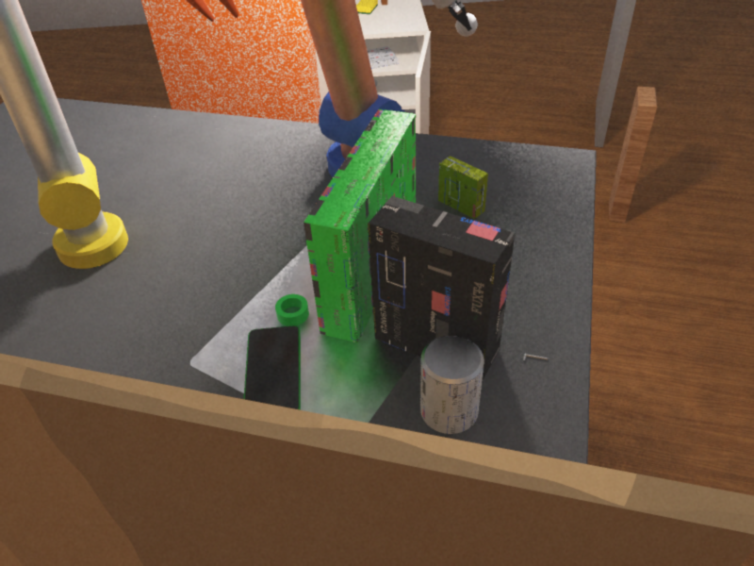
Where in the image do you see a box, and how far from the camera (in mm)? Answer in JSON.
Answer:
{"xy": [462, 187], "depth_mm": 1123}

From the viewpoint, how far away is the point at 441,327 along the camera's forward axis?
86.7cm

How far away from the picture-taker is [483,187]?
3.661 ft

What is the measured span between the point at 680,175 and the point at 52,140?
2.520 metres

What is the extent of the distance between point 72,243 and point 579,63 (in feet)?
10.165

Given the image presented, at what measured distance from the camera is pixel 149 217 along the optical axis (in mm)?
1186

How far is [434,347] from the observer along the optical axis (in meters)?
0.800

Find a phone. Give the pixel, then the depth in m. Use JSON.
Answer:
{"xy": [273, 366], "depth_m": 0.919}

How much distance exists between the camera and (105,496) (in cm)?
46.1

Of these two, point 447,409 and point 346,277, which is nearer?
point 447,409

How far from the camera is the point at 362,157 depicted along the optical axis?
3.027 ft

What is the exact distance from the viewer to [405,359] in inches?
36.57

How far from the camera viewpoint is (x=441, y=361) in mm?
784

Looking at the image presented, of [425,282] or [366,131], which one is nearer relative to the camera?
[425,282]

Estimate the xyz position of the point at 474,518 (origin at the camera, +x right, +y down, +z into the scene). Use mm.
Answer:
(52, 125, 355)

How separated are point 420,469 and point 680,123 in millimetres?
3171

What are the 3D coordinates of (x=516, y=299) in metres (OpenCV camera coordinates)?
(0.210, 0.025, 1.004)

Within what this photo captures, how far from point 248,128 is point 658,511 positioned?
122.6 centimetres

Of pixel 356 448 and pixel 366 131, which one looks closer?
pixel 356 448
